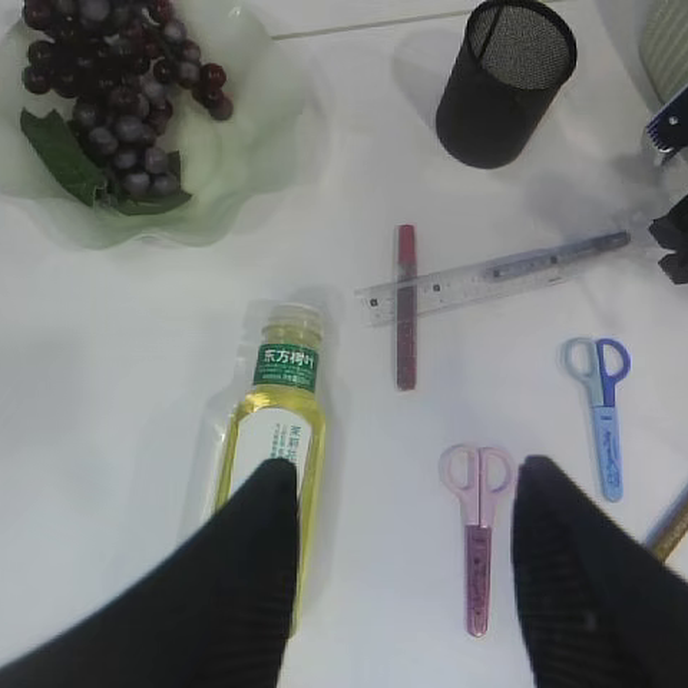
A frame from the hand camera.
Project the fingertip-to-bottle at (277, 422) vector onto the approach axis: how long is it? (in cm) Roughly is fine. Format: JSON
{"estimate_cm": 28}
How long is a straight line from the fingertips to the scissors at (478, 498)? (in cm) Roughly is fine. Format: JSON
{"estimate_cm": 39}
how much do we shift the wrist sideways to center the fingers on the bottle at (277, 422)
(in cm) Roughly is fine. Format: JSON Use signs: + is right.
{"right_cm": -8}
